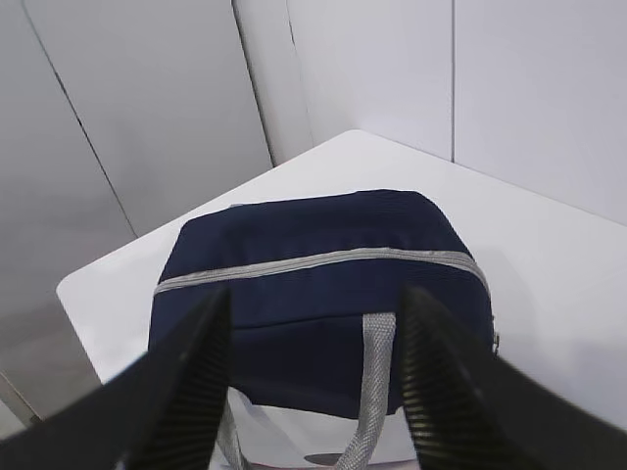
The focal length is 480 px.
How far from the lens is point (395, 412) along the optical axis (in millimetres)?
339

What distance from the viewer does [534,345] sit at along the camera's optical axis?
1.679ft

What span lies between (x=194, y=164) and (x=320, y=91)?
1.415 ft

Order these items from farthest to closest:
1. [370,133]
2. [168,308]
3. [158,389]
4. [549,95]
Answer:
1. [370,133]
2. [549,95]
3. [168,308]
4. [158,389]

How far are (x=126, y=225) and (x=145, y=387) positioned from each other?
125.0cm

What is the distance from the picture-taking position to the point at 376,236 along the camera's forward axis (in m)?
0.356

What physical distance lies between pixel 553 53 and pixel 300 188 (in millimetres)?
452

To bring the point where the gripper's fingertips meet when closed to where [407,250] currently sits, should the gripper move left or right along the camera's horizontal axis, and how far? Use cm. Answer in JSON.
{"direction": "right", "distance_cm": 6.7}

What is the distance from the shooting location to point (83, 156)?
1103mm

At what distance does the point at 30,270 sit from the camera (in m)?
1.106

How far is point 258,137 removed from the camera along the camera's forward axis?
56.69 inches

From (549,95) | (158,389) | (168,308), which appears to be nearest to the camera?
(158,389)

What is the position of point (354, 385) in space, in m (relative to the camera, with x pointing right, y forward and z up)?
(0.026, 0.320, -0.112)

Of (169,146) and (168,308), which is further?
(169,146)

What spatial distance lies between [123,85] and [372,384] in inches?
40.40

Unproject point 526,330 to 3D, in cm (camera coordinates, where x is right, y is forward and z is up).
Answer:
(23.1, 52.9, -12.4)

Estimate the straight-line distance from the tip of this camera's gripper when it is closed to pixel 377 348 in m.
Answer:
0.183

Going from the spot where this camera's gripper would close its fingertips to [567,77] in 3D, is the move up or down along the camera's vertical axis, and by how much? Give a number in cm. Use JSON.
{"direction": "up", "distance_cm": 19.9}

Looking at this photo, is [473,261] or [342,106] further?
[342,106]

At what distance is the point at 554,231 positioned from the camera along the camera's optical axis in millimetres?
654

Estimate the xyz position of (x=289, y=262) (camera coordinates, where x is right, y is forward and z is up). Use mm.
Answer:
(-19, 350, -33)

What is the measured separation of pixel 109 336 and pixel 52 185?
0.603 meters

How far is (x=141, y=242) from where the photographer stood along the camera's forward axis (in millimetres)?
782

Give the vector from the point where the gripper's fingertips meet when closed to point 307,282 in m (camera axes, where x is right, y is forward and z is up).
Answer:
(-0.005, 0.208, -0.019)

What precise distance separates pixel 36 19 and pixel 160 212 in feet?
1.748

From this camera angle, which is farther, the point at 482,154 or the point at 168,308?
the point at 482,154

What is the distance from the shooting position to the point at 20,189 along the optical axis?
1.034m
